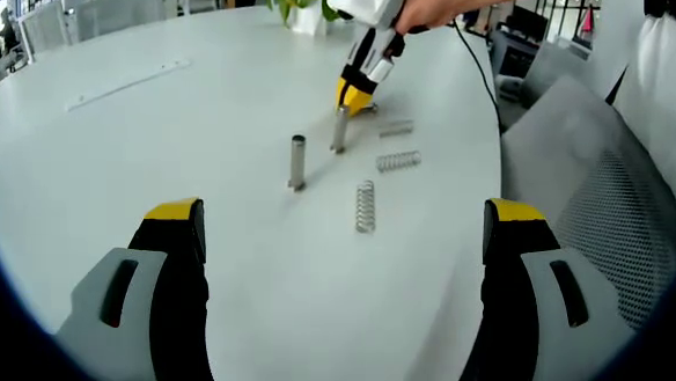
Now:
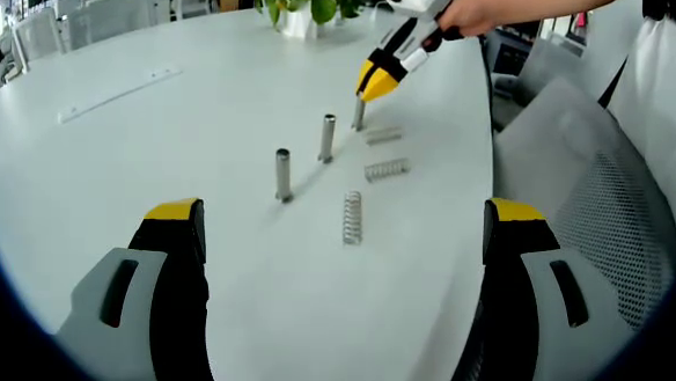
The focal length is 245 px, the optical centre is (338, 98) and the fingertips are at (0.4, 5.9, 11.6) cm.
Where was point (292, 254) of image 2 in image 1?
[303, 242]
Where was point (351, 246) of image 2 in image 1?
[363, 234]
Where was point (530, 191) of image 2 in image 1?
[536, 189]
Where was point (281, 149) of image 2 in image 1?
[297, 136]
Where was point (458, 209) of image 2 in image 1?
[468, 201]
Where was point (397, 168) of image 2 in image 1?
[408, 160]
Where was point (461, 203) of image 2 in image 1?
[470, 195]
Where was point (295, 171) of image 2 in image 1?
[309, 160]
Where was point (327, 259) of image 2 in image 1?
[337, 249]
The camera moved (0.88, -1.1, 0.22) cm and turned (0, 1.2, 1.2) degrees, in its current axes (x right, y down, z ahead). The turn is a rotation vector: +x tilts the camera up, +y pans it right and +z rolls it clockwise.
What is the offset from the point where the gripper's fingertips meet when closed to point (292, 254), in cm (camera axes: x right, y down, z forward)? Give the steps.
In image 1: (303, 242)
Lens distortion: too large to triangulate
Depth by eye ≈ 16.7 cm
Right of the camera ≈ -3.7 cm
Down from the camera ≈ 12.6 cm
Offset = (right, down, depth) - fingertips = (-3.7, 12.6, 16.7) - (0.4, 5.9, 11.6) = (-4.1, 6.7, 5.1) cm
Would closing now pinch that exact spot? no
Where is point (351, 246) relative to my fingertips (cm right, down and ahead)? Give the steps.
In image 1: (363, 234)
Lens distortion: too large to triangulate
Depth by eye ≈ 18.0 cm
Right of the camera ≈ 1.1 cm
Down from the camera ≈ 12.5 cm
Offset = (right, down, depth) - fingertips = (1.1, 12.5, 18.0) - (0.4, 5.9, 11.6) = (0.7, 6.6, 6.4) cm
Would closing now pinch that exact spot? no
